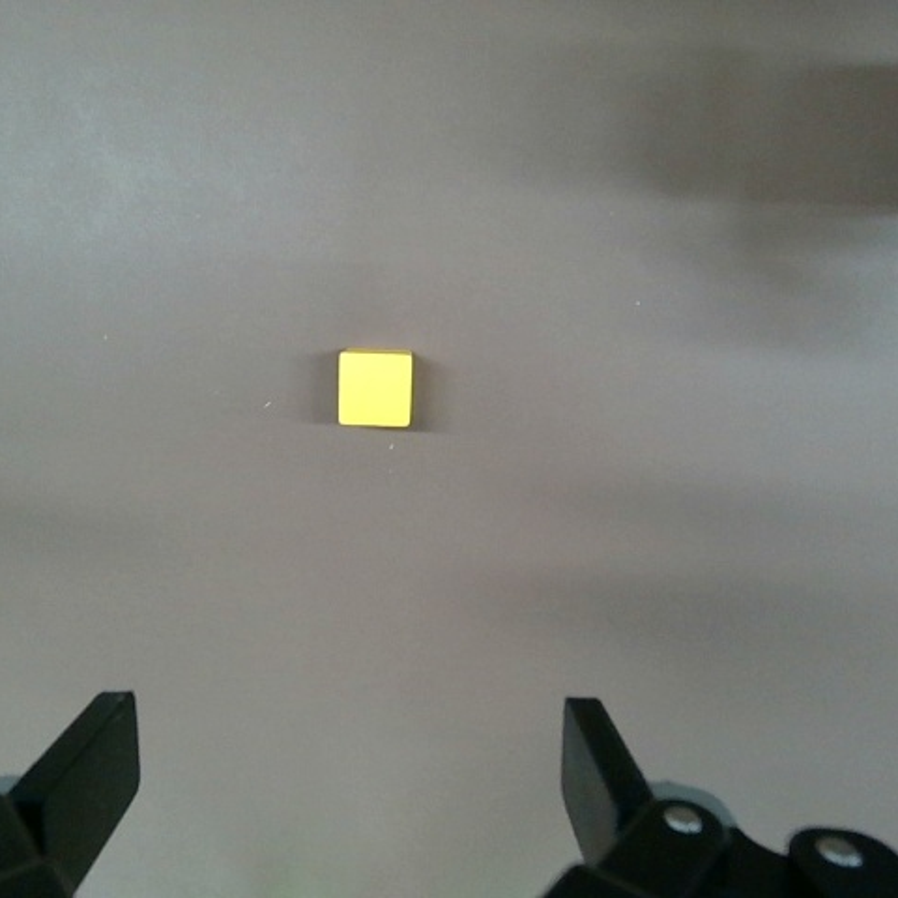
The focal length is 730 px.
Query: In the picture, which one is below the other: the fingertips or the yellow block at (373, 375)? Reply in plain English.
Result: In the picture, the fingertips are below the yellow block at (373, 375).
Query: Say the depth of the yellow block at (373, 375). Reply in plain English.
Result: Roughly 49.5 centimetres.
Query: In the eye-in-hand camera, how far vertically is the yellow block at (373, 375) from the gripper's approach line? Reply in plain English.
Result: The yellow block at (373, 375) is 7.3 centimetres up.
